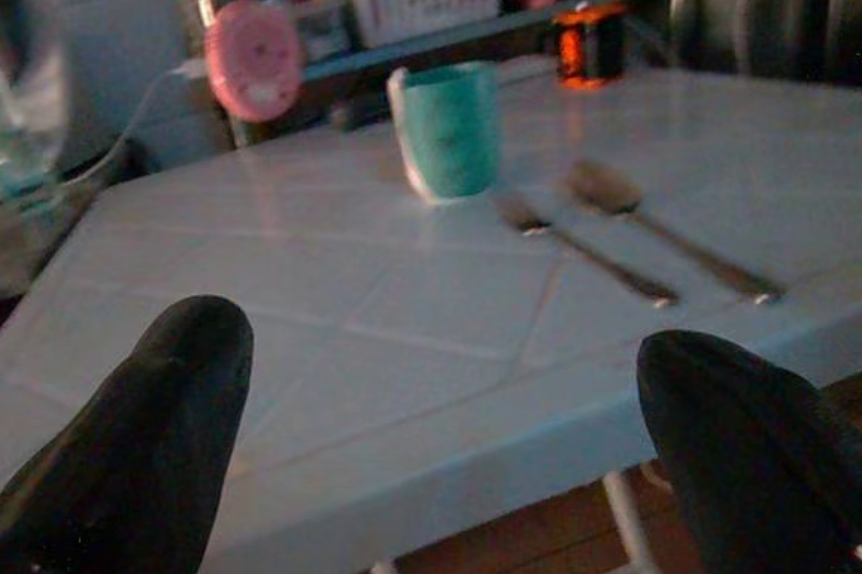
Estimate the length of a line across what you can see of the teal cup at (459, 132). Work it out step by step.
Real size ≈ 7.4 cm
Edge pixels: (398, 139), (497, 128)
Size in the image = √((497 − 398)² + (139 − 128)²) = 100 px
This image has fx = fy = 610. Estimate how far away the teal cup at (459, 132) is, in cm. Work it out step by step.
Distance from the camera = focal length × real size / size in the image = 610 × 7.4 / 100 = 45.1 cm
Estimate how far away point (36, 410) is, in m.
0.309
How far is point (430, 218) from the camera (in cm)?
44.0
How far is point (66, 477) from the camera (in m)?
0.060
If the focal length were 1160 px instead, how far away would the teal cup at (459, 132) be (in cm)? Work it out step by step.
Distance from the camera = focal length × real size / size in the image = 1160 × 7.4 / 100 = 85.8 cm
